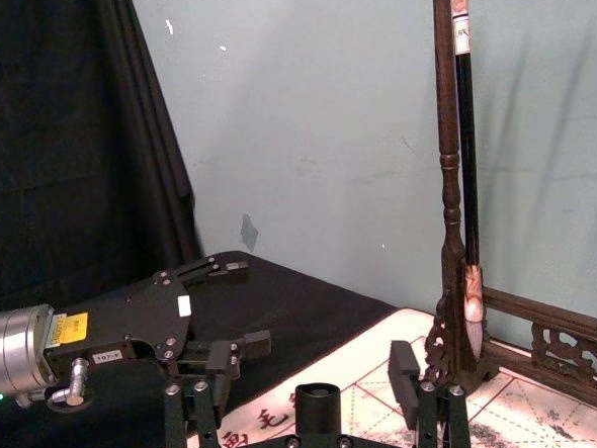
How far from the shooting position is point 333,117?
0.50 meters

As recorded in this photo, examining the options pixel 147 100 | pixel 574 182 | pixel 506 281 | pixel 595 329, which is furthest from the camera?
pixel 147 100

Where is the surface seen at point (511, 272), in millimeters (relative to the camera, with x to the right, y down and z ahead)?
(212, 49, 395)

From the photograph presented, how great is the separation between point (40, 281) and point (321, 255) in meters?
0.56

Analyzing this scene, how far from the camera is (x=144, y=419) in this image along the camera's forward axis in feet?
1.19

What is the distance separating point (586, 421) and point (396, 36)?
373mm

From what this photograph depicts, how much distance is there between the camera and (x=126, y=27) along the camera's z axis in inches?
29.77

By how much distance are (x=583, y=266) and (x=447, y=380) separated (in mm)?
157

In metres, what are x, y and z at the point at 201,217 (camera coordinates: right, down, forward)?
(-0.216, -0.013, 0.887)

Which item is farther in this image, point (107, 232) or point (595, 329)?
point (107, 232)

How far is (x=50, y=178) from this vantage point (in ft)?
2.45

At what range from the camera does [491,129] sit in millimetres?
372

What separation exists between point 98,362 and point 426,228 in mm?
345

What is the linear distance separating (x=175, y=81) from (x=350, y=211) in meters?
0.47

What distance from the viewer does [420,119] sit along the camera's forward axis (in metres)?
0.41

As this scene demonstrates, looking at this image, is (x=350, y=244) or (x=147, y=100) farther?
(x=147, y=100)

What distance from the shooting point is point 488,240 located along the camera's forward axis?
0.41 m

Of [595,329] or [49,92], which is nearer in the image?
[595,329]

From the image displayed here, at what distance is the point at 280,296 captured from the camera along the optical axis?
1.860 feet

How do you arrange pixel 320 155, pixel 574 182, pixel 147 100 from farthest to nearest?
pixel 147 100 → pixel 320 155 → pixel 574 182

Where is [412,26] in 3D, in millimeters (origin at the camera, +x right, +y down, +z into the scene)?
(110, -191, 385)

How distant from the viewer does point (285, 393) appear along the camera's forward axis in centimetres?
38.2

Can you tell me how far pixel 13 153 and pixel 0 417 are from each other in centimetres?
49.6
